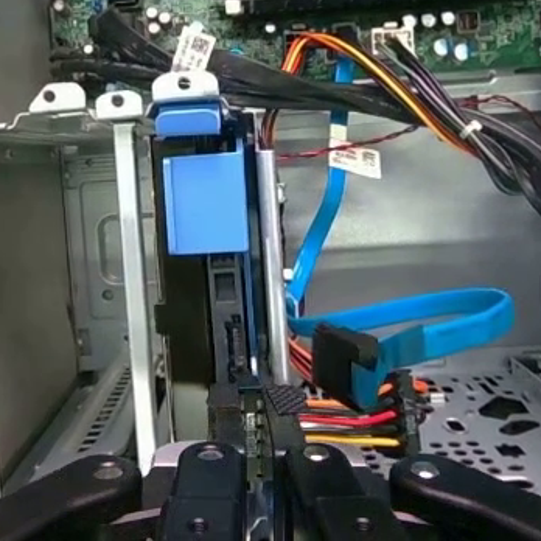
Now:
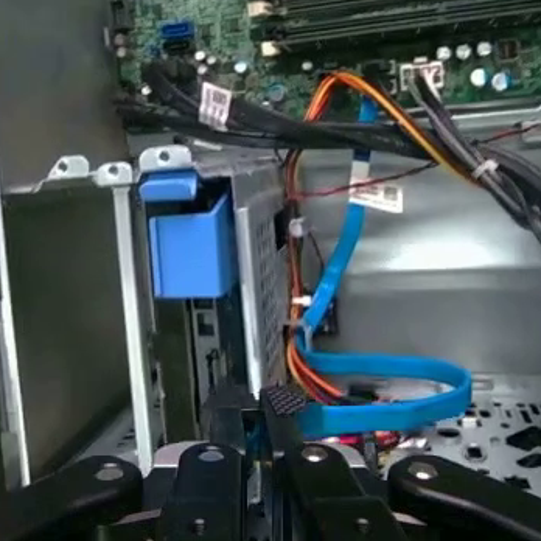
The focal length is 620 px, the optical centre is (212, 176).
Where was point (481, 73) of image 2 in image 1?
[443, 43]
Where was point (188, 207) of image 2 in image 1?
[205, 148]
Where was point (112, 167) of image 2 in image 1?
[116, 96]
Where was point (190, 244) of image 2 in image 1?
[211, 189]
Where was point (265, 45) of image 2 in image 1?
[228, 3]
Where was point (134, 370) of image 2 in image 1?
[137, 351]
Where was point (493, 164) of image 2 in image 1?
[478, 124]
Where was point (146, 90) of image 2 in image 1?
[90, 48]
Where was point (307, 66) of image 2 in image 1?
[270, 28]
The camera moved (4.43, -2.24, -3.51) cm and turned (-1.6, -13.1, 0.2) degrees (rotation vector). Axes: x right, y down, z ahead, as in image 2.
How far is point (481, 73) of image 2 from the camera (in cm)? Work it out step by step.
Same point in image 1: (443, 43)
Lens distortion: small
Without the rotation = (443, 43) rotated by (1.6, 13.1, -0.2) degrees = (625, 6)
Disparity in x = 625 - 481 = 144 px
Pixels from centre = 625 - 212 = 413 px
Depth = (focal length * move right - pixels from centre * move ahead) / disparity = (620 * 4.43 - 413 * (-3.51)) / 144 = (2746.6 - (-1449.63)) / 144 = 4196.23 / 144 = 29.1 cm
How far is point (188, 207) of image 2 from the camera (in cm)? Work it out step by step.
Same point in image 1: (205, 148)
Lens distortion: small
Without the rotation = (205, 148) rotated by (1.6, 13.1, -0.2) degrees = (349, 129)
Disparity in x = 349 - 188 = 161 px
Pixels from centre = 349 - 212 = 137 px
Depth = (focal length * move right - pixels from centre * move ahead) / disparity = (620 * 4.43 - 137 * (-3.51)) / 161 = (2746.6 - (-480.87)) / 161 = 3227.47 / 161 = 20.0 cm
